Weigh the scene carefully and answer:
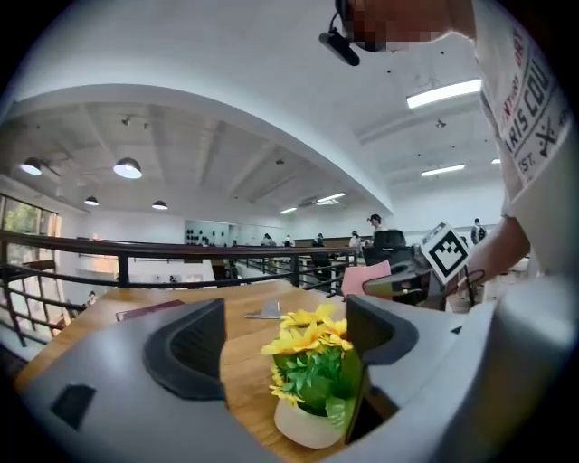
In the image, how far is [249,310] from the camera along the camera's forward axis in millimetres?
460

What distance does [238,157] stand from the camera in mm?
3453

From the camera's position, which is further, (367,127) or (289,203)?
(289,203)

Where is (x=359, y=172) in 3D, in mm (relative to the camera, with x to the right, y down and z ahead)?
(1448, -1183, 2424)

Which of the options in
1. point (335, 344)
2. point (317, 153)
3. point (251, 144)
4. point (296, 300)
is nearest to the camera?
point (335, 344)

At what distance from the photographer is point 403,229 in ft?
12.688

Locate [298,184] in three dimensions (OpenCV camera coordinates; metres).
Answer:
(0.395, -1.677, 4.774)

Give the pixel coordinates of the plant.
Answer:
(313, 376)

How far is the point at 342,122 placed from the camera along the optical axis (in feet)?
7.418

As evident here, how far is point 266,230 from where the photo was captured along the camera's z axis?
19.014 ft

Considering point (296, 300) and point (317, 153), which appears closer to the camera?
point (296, 300)

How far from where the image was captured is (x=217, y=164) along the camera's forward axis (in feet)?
11.949

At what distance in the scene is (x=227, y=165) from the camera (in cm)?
376.6

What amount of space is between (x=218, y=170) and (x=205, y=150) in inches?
37.45

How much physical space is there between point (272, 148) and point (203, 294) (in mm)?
3442

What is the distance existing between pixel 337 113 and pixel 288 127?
1.710 metres

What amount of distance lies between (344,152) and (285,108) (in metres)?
1.306

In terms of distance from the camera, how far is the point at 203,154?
314.1 centimetres
